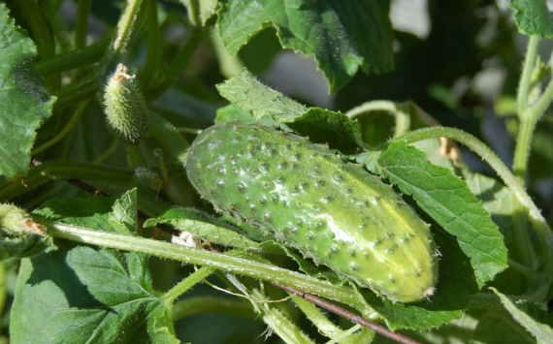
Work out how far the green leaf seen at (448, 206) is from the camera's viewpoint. Approximately 37.3cm
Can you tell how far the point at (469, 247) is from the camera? Approximately 37.4cm
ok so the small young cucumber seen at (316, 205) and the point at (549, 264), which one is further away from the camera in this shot The point at (549, 264)
